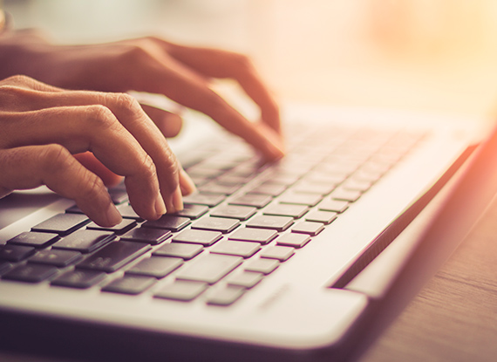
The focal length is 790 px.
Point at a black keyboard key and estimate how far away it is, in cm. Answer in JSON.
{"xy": [113, 256], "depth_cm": 29.7}
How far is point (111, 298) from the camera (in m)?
0.27
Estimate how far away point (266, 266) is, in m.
0.29
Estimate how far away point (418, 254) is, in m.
0.30
